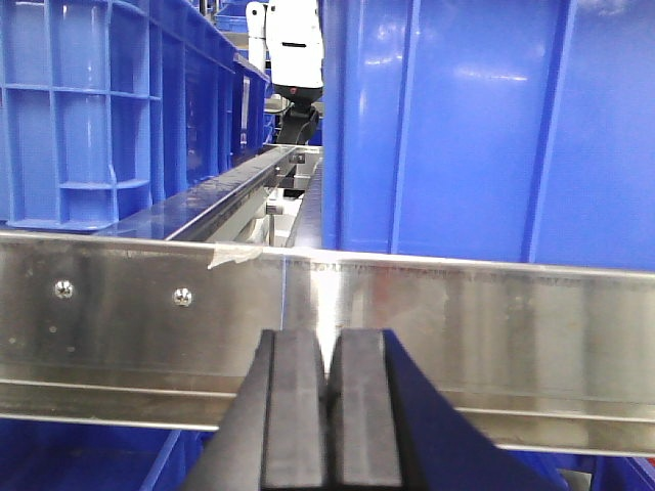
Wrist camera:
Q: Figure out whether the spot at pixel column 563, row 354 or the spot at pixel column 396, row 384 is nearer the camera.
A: The spot at pixel column 396, row 384 is nearer the lens.
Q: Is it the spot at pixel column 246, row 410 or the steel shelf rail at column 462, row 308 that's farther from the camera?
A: Looks like the steel shelf rail at column 462, row 308.
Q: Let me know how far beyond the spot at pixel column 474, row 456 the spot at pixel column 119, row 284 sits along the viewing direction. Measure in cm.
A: 17 cm.
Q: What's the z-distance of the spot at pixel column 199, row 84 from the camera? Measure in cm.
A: I'd estimate 48 cm.
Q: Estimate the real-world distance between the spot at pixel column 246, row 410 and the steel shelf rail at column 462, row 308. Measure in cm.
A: Roughly 18 cm.
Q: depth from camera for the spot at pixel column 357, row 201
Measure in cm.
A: Depth: 26 cm.
